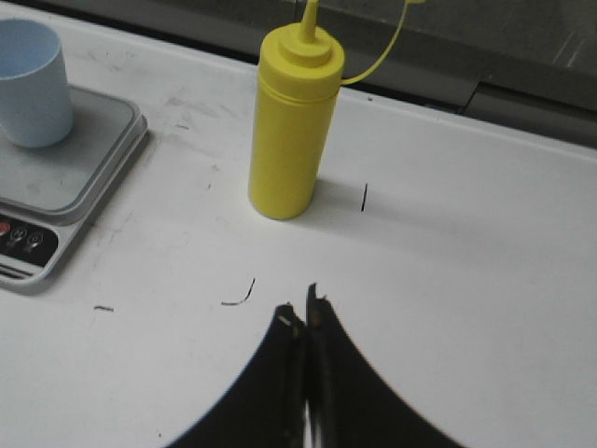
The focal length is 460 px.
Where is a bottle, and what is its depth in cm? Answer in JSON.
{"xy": [301, 61], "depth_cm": 31.4}
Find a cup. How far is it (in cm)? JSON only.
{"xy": [35, 109], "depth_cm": 36.5}
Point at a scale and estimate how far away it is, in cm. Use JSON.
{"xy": [54, 186], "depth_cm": 38.7}
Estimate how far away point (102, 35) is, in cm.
57.3
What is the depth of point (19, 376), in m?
0.331
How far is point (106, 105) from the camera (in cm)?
44.8
